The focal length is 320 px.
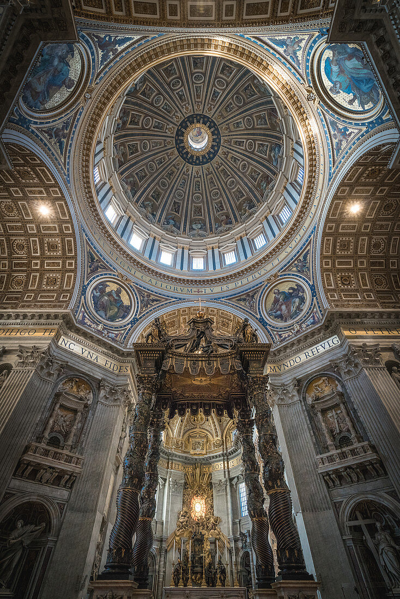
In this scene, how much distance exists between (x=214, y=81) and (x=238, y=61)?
8.79 metres

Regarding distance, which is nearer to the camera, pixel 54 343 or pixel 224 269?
pixel 54 343

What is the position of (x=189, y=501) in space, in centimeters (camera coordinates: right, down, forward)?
(-77, 1472, 2303)

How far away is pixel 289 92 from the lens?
14.4 meters

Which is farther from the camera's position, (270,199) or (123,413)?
(270,199)

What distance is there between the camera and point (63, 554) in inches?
408

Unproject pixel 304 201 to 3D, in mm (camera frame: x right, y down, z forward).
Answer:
(5645, -5264, 17000)

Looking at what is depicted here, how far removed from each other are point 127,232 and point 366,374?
623 inches

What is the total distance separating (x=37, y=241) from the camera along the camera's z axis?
1555 cm

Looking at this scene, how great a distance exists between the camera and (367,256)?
1612 centimetres

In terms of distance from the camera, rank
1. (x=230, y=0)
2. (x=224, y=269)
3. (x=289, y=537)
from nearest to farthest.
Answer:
(x=289, y=537) → (x=230, y=0) → (x=224, y=269)

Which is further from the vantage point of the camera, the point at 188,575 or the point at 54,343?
the point at 188,575

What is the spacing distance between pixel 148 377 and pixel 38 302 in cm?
913

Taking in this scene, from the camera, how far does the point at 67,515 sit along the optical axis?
11188 mm

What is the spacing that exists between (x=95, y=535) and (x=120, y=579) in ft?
20.3

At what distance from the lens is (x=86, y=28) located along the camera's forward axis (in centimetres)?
957

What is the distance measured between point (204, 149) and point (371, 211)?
14752mm

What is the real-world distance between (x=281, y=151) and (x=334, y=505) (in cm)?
1986

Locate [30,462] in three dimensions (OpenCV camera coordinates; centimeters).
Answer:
(-592, 571, 1105)

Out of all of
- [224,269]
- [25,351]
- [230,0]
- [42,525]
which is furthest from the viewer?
[224,269]

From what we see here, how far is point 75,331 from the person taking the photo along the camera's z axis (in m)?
15.1

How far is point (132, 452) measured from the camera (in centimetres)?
766

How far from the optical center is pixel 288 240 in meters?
18.3
